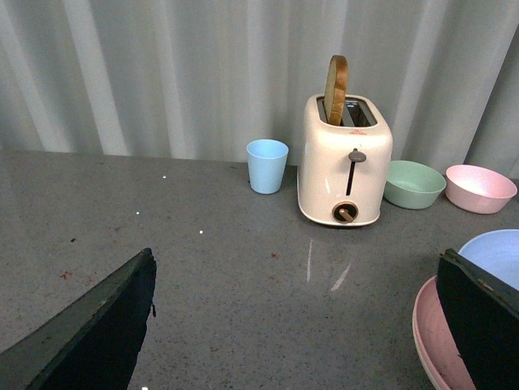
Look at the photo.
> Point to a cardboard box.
cardboard box not visible
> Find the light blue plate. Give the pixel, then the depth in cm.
(509, 253), 42.2 cm
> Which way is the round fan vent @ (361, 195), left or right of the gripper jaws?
not found
